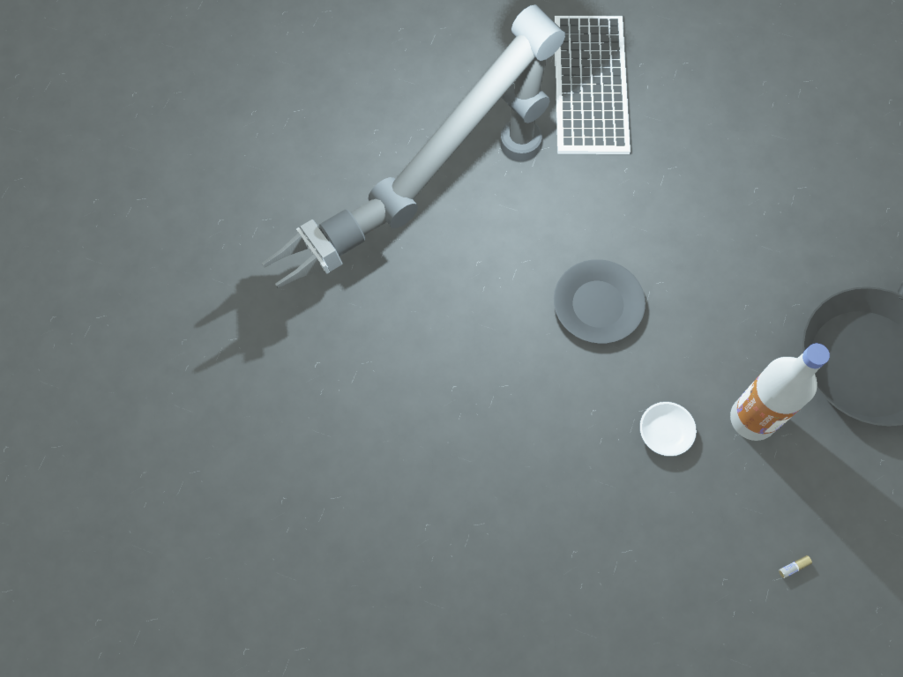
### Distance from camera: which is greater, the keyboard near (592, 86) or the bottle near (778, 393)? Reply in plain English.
It would be the keyboard.

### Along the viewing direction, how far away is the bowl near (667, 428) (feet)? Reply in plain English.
5.1 feet, roughly.

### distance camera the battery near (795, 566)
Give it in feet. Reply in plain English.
The battery near (795, 566) sits about 4.8 feet away.

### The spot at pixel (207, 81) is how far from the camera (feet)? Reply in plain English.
Somewhere near 5.9 feet.

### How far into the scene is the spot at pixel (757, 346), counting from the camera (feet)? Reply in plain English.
Estimated at 5.3 feet.

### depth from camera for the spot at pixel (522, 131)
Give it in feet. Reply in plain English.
I'd estimate 5.5 feet.

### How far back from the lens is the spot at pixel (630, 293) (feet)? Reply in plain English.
Estimated at 5.3 feet.

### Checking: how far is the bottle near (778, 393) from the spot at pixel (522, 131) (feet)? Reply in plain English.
Roughly 2.1 feet.

